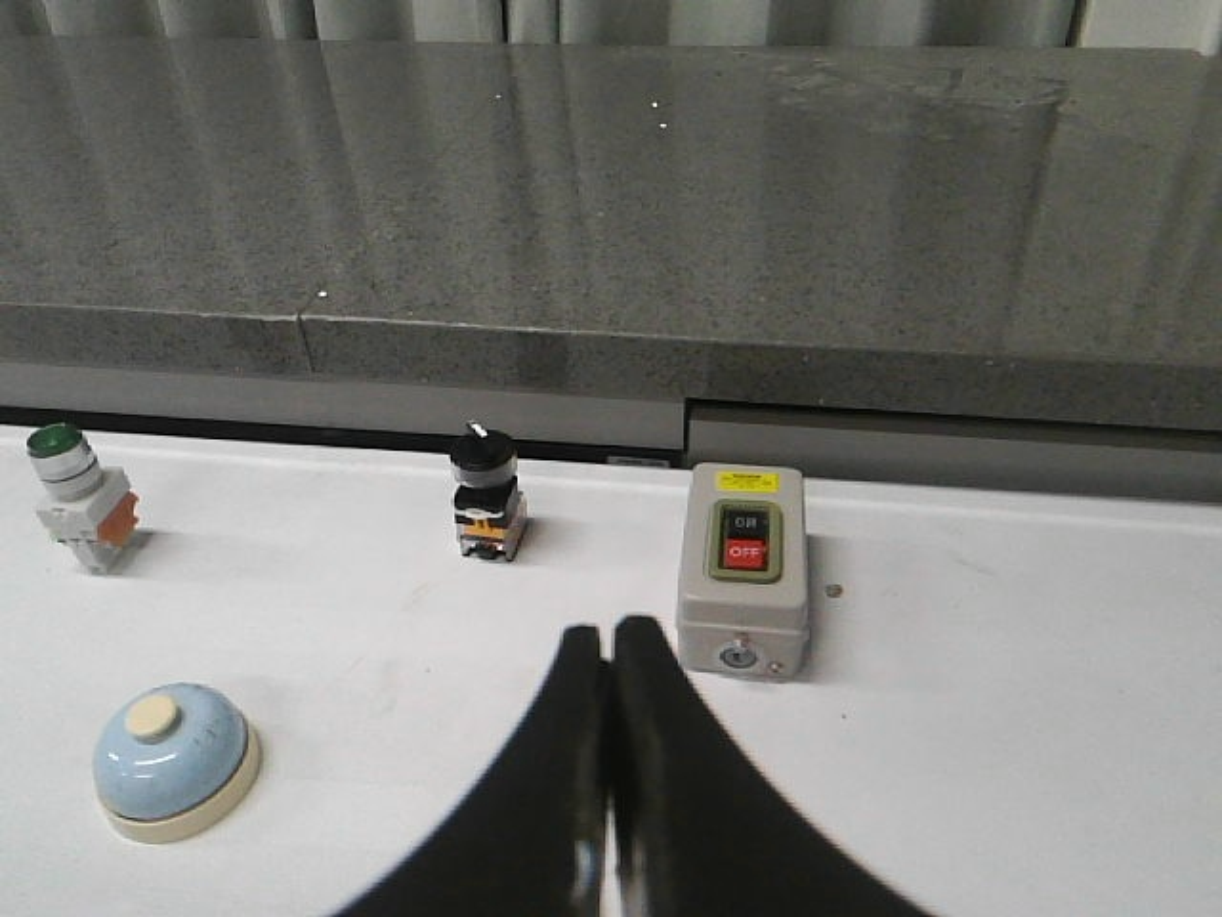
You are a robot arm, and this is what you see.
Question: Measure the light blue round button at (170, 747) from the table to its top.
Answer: 4.3 cm.

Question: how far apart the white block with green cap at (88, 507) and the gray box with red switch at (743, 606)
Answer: 33.2 cm.

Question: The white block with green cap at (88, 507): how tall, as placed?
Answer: 7.8 cm.

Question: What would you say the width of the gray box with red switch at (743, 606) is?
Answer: 5.7 cm.

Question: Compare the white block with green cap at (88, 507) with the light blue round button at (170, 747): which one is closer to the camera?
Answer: The light blue round button.

